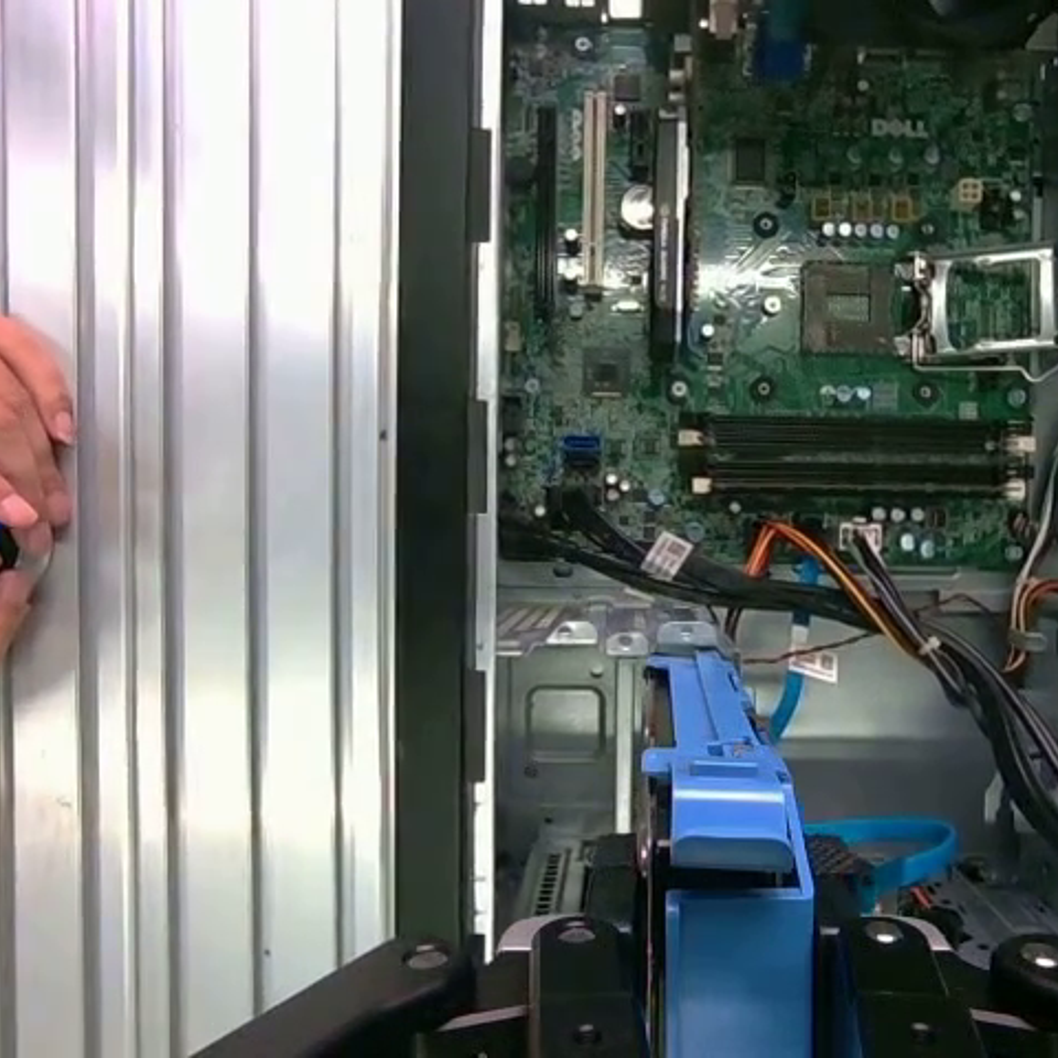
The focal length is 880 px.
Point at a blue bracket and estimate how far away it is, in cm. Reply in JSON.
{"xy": [739, 909], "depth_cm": 12.4}
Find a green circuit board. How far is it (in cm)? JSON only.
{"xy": [876, 159], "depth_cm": 40.2}
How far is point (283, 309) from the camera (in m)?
0.413
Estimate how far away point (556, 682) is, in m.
0.415
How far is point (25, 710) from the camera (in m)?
0.412
